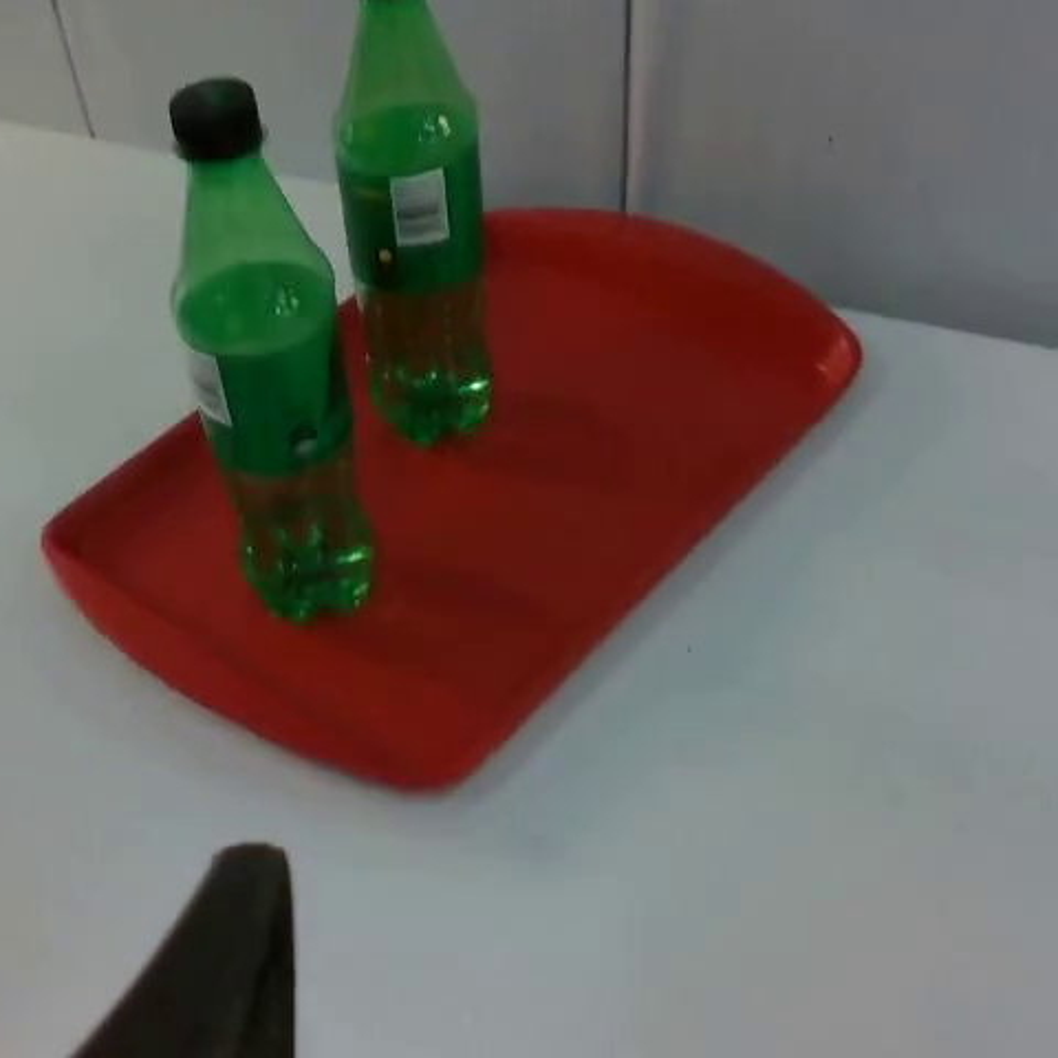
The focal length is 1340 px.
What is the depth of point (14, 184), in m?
0.92
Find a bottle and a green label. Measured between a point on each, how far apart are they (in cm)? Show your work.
Bottle: at (252, 296), depth ≈ 48.4 cm
Green label: at (413, 225), depth ≈ 57.9 cm
Difference in the image plane ≈ 8.0 cm
Depth difference = 57.9 - 48.4 = 9.5 cm
Straight-line distance = √(difference in the image plane² + depth difference²) = √(8.0² + 9.5²) = 12.4 cm
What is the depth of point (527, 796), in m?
0.52
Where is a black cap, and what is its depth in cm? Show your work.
Position in the image: (217, 126)
Opposite edges: (175, 129), (256, 110)
Apparent span = √((256 - 175)² + (129 - 110)²) = 83 px
Actual span ≈ 2.8 cm
Distance from the camera = focal length · actual span / apparent span = 1340 · 2.8 / 83 = 45.2 cm
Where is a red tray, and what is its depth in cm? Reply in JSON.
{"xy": [664, 364], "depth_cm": 69.1}
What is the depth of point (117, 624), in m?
0.60
